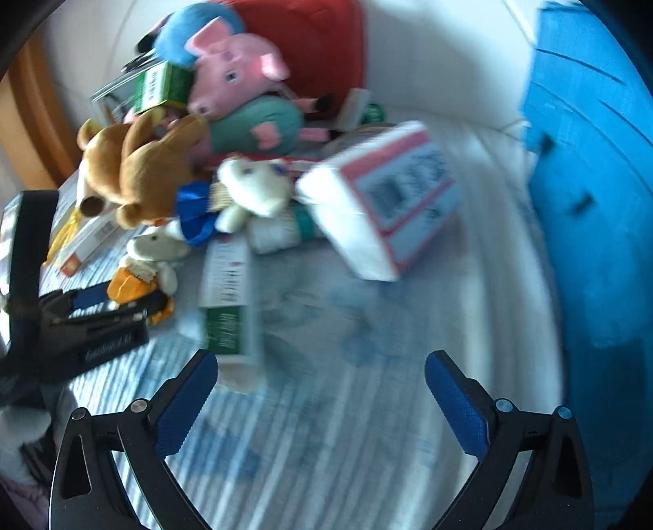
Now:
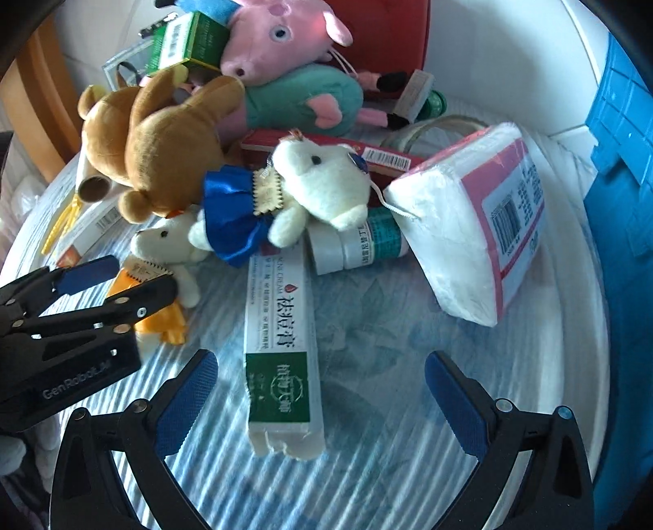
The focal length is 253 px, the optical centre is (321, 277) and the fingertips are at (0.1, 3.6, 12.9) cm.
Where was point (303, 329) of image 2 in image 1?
[244, 290]
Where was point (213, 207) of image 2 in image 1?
[183, 209]
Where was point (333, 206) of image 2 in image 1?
[259, 201]
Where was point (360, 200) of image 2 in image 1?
[280, 196]
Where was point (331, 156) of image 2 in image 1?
[258, 167]
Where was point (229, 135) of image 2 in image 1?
[197, 160]
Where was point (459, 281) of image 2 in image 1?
[356, 246]
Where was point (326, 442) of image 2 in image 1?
[267, 382]
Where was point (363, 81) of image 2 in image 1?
[303, 106]
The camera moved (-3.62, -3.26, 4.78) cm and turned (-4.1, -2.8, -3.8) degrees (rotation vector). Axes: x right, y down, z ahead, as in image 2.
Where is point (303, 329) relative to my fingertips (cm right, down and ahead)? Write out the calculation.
In image 1: (244, 290)
Lens distortion: small
Without the rotation = (244, 290) rotated by (4.1, 2.8, 3.8) degrees = (257, 267)
Parallax in y = 267 - 329 = -62 px
Pixels from centre = 267 - 277 = -10 px
Depth = (focal length × move down - pixels from centre × move ahead) / parallax = (253 × (-3.26) - (-10) × 4.78) / (-62) = (-824.78 - (-47.8)) / (-62) = -776.98 / (-62) = 12.5 cm
Right of the camera = (x - centre x) × depth / focal length = (303 - 321) × 12.5 / 253 = -0.9 cm
Down from the camera = (y - centre y) × depth / focal length = (329 - 277) × 12.5 / 253 = 2.6 cm
From the fingertips = (right, down, depth) - fingertips = (-0.9, 2.6, 12.5) - (0.1, 3.6, 12.9) = (-1.0, -1.0, -0.4) cm
Between the fingers? maybe
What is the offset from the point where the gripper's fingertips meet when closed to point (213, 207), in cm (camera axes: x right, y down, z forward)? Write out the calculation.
In image 1: (183, 209)
Lens distortion: too large to triangulate
Depth by eye ≈ 12.1 cm
Right of the camera ≈ -5.7 cm
Down from the camera ≈ -3.7 cm
From the fingertips = (right, down, depth) - fingertips = (-5.7, -3.7, 12.1) - (0.1, 3.6, 12.9) = (-5.8, -7.3, -0.8) cm
Between the fingers? no
